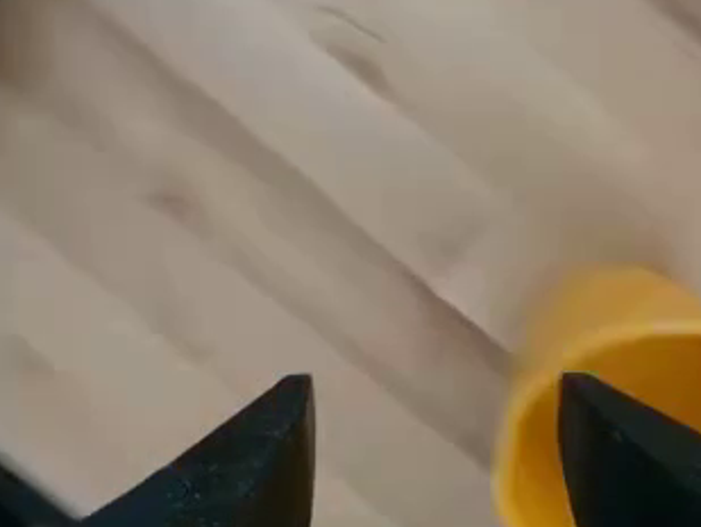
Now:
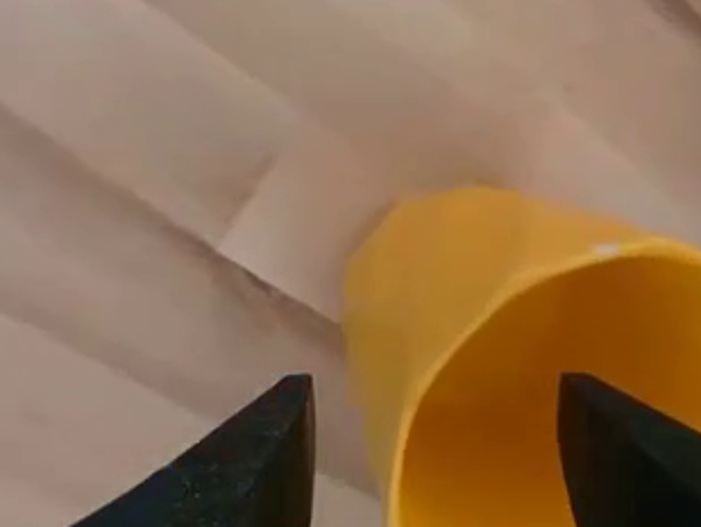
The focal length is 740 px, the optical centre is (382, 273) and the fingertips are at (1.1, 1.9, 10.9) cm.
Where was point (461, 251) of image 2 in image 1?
[579, 311]
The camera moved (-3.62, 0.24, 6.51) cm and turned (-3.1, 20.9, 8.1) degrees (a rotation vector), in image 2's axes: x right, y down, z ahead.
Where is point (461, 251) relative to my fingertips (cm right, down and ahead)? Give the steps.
Match in image 1: (579, 311)
Lens distortion: small
With the camera's turn undone = (579, 311) rotated by (3.1, -20.9, -8.1) degrees = (306, 262)
Parallax in x = 306 - 461 = -155 px
Pixels from centre = 306 - 382 = -76 px
Depth = (focal length * move right - pixels from centre * move ahead) / parallax = (740 * (-3.62) - (-76) * 6.51) / (-155) = (-2678.8 - (-494.76)) / (-155) = -2184.04 / (-155) = 14.1 cm
Right of the camera = (x - centre x) * depth / focal length = (461 - 382) * 14.1 / 740 = 1.5 cm
Down from the camera = (y - centre y) * depth / focal length = (251 - 273) * 14.1 / 740 = -0.4 cm
From the fingertips = (right, down, depth) - fingertips = (1.5, -0.4, 14.1) - (1.1, 1.9, 10.9) = (0.4, -2.3, 3.2) cm
If I closed now, would that point be between the fingertips? no
